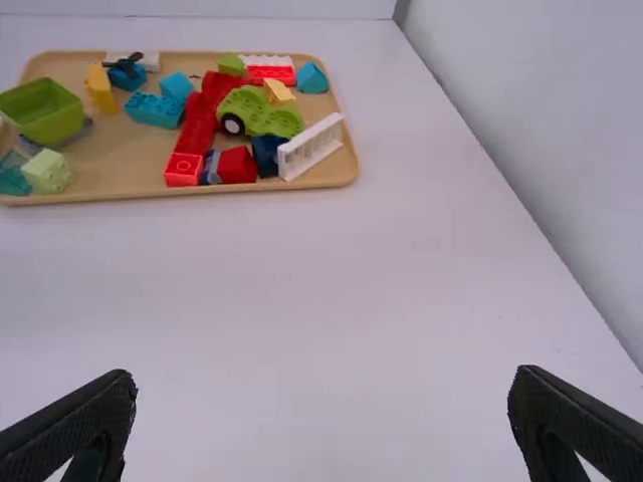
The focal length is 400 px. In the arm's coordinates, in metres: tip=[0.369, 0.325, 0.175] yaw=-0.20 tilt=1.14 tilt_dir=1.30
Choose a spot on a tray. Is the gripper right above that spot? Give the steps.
Tray: at (262, 185)
Going straight down, the gripper lands: below the image
Gap right in the image ~ -0.038 m
Gap up in the image ~ 0.274 m
Image right, in the arm's axes = (cos(yaw), sin(yaw)) = (cos(-0.20), sin(-0.20)) = (0.980, -0.199)
Image up, in the arm's axes = (-sin(yaw), cos(yaw)) = (0.199, 0.980)
Move = gap right * image right + gap up * image up = -0.038 * (0.980, -0.199) + 0.274 * (0.199, 0.980) = (0.017, 0.276) m
New position = tip + move = (0.369, 0.325) + (0.017, 0.276) = (0.386, 0.601) m
Distance to move = sqrt(0.017**2 + 0.276**2) = 0.277 m
Lined up (within 0.02 m)? 0.277 >= 0.02, so no
